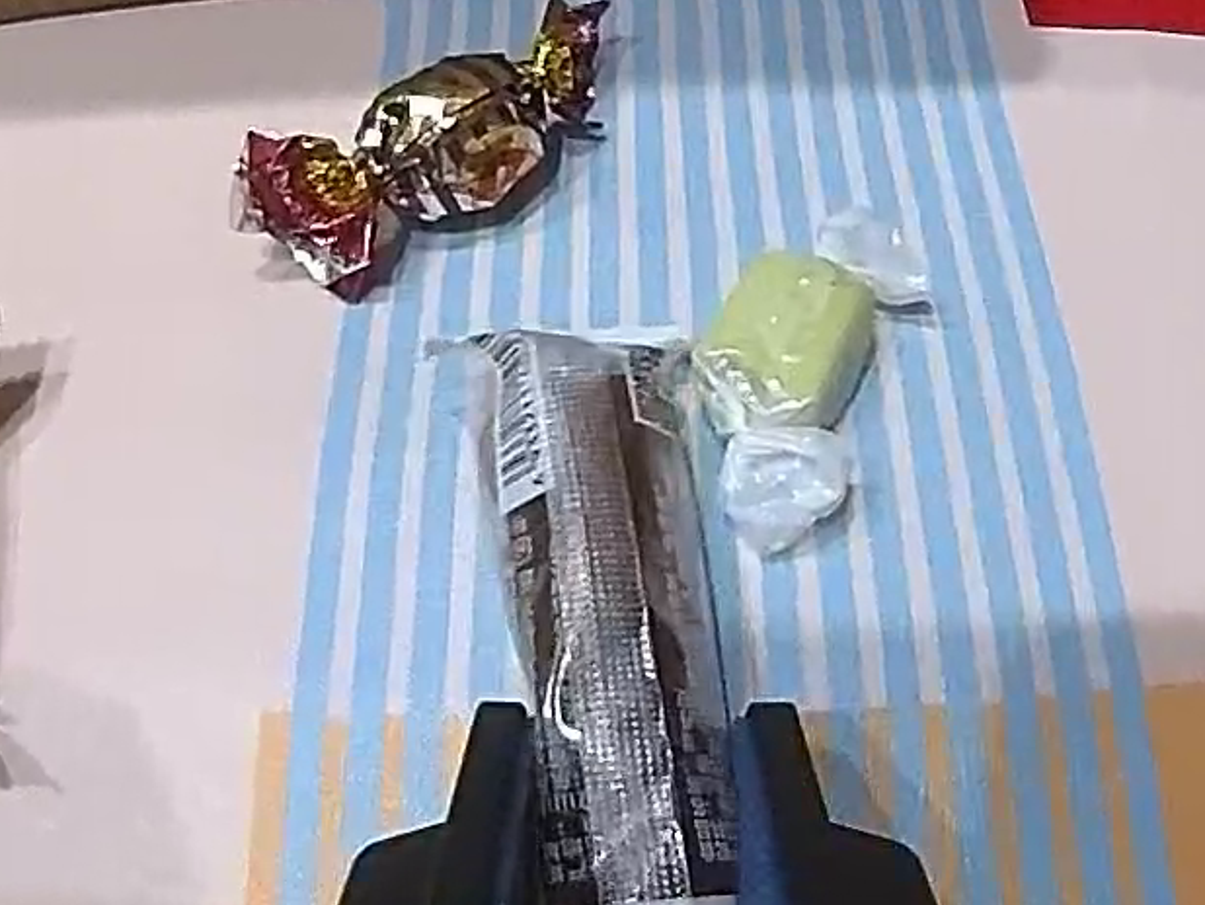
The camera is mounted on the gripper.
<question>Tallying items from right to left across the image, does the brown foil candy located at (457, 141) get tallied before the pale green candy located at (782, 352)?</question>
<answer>no</answer>
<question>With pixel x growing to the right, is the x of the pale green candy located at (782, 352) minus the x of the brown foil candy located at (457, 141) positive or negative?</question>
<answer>positive</answer>
